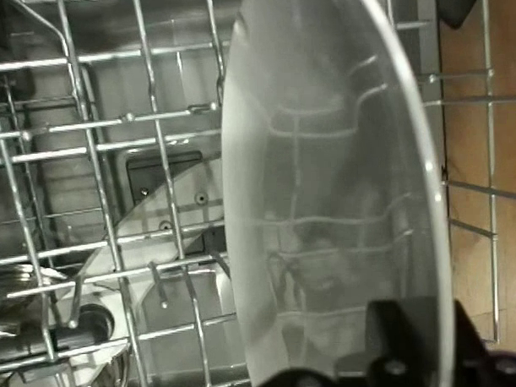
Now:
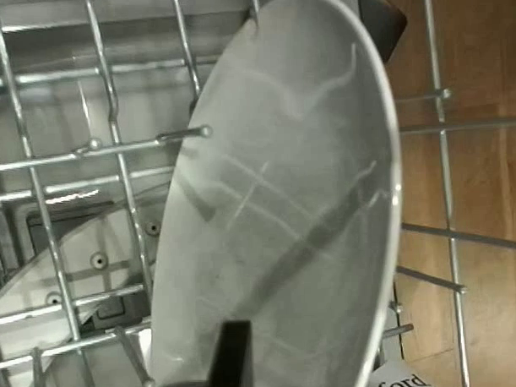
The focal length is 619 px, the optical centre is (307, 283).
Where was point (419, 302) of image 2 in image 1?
[475, 261]
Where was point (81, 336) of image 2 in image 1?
[186, 256]
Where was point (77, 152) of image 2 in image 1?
[191, 109]
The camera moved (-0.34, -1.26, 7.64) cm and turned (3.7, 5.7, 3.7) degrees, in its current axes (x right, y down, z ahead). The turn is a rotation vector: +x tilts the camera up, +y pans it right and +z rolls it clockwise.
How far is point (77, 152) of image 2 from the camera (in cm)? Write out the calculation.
Same point in image 1: (191, 109)
Lens distortion: small
Corrected for the turn = (191, 109) rotated by (-3.7, -5.7, -3.7) degrees = (118, 158)
Disparity in x = 118 - 77 = 41 px
Pixels from centre = 118 - 307 = -189 px
Depth = (focal length * move right - pixels from centre * move ahead) / disparity = (619 * (-0.34) - (-189) * 7.64) / 41 = (-210.46 - (-1443.96)) / 41 = 1233.5 / 41 = 30.1 cm
